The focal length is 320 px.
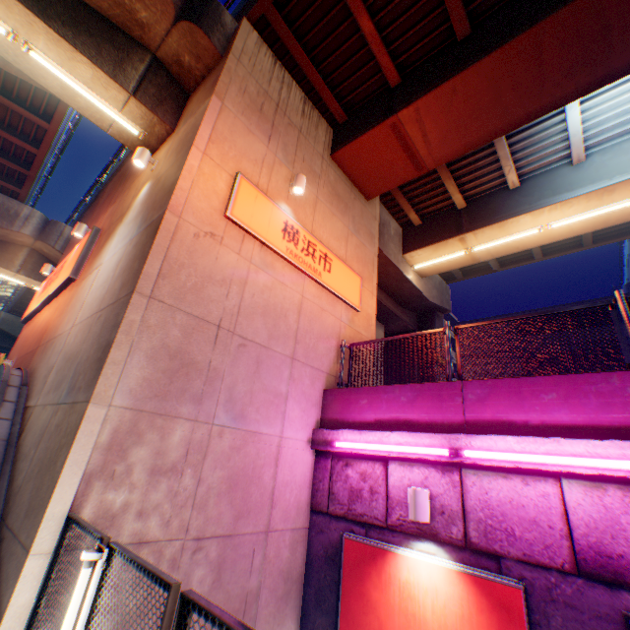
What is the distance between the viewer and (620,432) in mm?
3820

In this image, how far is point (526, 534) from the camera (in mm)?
3973

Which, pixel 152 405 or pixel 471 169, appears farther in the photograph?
pixel 471 169

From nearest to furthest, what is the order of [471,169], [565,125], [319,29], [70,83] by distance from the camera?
[70,83]
[319,29]
[565,125]
[471,169]

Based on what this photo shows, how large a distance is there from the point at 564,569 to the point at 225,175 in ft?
25.2

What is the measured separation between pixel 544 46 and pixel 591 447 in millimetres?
7739

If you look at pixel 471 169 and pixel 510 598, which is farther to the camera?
pixel 471 169

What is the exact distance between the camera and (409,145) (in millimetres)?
8750

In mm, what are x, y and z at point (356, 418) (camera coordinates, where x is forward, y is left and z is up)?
(6219, -826, -2050)

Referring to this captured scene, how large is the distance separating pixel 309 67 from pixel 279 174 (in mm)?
3675

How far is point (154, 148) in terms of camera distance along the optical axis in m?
8.03

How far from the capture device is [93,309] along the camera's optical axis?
569 cm

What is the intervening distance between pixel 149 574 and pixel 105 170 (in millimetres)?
19653

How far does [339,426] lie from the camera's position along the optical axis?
252 inches

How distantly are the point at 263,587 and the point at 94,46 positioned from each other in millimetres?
10578

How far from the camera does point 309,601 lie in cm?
542

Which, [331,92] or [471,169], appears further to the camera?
[471,169]

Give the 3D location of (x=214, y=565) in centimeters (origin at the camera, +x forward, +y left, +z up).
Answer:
(448, 143, -356)

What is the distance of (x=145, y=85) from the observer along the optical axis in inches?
282

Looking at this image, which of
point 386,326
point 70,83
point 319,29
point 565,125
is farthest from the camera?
point 386,326

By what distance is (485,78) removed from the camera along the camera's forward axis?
711 cm

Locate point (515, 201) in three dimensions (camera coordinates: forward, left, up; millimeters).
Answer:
(10875, -6916, 3925)

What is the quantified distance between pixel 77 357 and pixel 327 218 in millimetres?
6398
